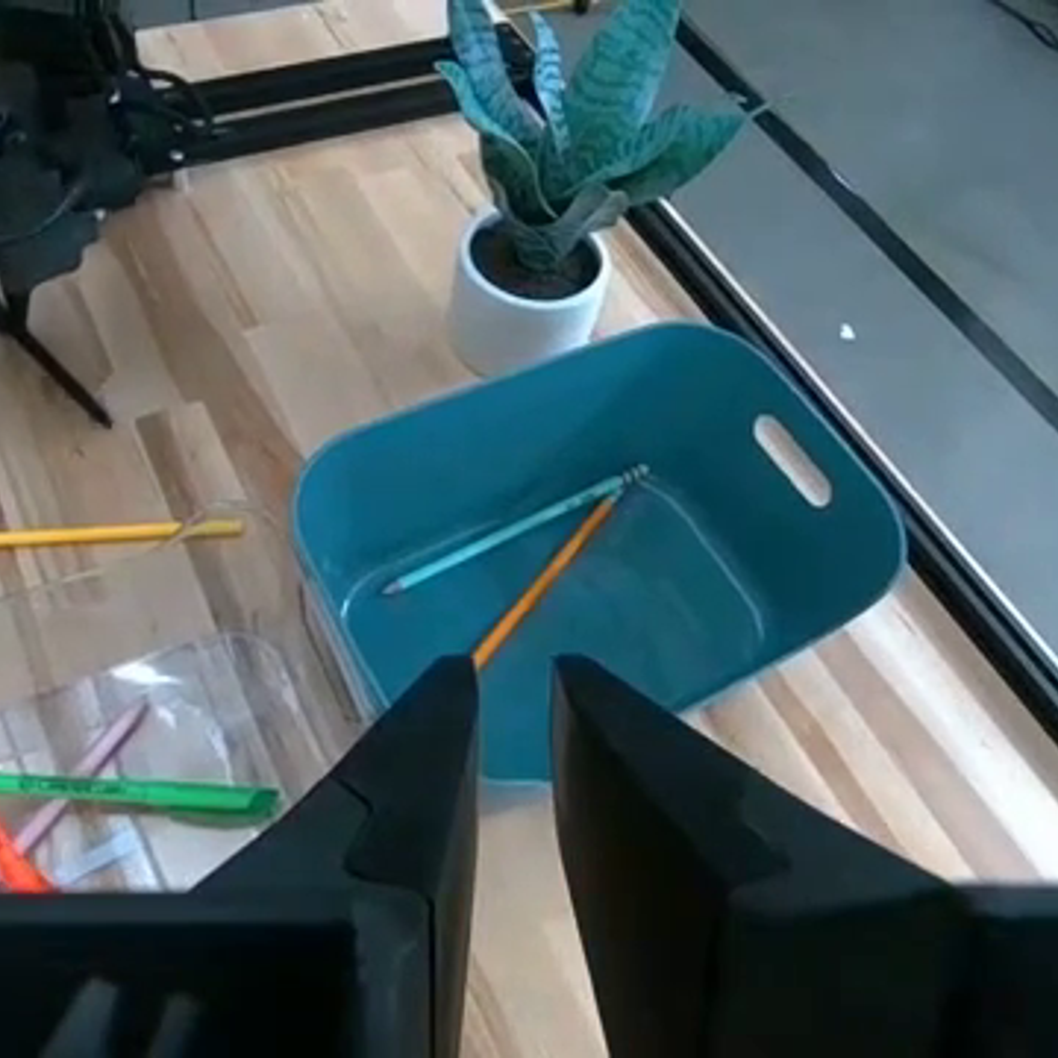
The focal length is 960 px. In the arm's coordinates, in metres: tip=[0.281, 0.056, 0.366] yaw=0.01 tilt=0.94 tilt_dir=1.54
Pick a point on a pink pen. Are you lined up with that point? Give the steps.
Pink pen: pixel (107, 745)
Where the gripper would land, going straight down: (406, 1038)
Gap right in the picture ~ -0.156 m
Gap up in the picture ~ 0.131 m
Picture right, in the arm's axes = (cos(yaw), sin(yaw)) = (cos(0.01), sin(0.01)) = (1.000, 0.010)
Picture up, in the arm's axes = (-sin(yaw), cos(yaw)) = (-0.010, 1.000)
Move = gap right * picture right + gap up * picture up = -0.156 * (1.000, 0.010) + 0.131 * (-0.010, 1.000) = (-0.157, 0.129) m
New position = tip + move = (0.281, 0.056) + (-0.157, 0.129) = (0.124, 0.185) m
Length of the move = sqrt((-0.157)**2 + 0.129**2) = 0.203 m
Lined up (within 0.02 m)? 0.203 >= 0.02, so no
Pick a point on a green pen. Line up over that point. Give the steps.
Green pen: pixel (192, 797)
Where the gripper would land, going straight down: (406, 1038)
Gap right in the picture ~ -0.109 m
Gap up in the picture ~ 0.104 m
Picture right, in the arm's axes = (cos(yaw), sin(yaw)) = (cos(0.01), sin(0.01)) = (1.000, 0.010)
Picture up, in the arm's axes = (-sin(yaw), cos(yaw)) = (-0.010, 1.000)
Move = gap right * picture right + gap up * picture up = -0.109 * (1.000, 0.010) + 0.104 * (-0.010, 1.000) = (-0.110, 0.103) m
New position = tip + move = (0.281, 0.056) + (-0.110, 0.103) = (0.171, 0.159) m
Length of the move = sqrt((-0.110)**2 + 0.103**2) = 0.151 m
Already lined up (within 0.02 m)? 0.151 >= 0.02, so no
